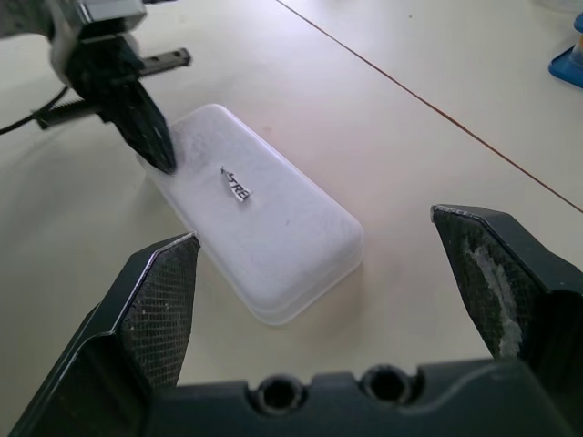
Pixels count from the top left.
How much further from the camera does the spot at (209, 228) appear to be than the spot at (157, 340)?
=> 16.3 centimeters
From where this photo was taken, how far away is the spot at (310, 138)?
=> 30.8 centimeters
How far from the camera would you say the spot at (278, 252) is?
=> 22.1 centimeters
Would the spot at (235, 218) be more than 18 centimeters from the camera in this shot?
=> Yes
